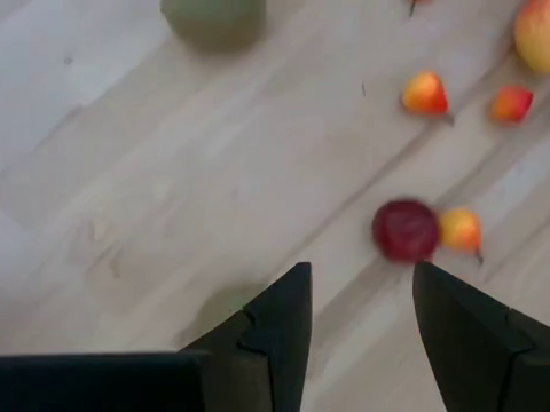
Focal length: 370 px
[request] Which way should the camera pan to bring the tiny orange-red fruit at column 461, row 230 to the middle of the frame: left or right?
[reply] right
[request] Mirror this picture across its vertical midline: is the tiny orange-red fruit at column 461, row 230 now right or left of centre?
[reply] left
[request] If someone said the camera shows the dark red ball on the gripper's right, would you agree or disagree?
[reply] agree
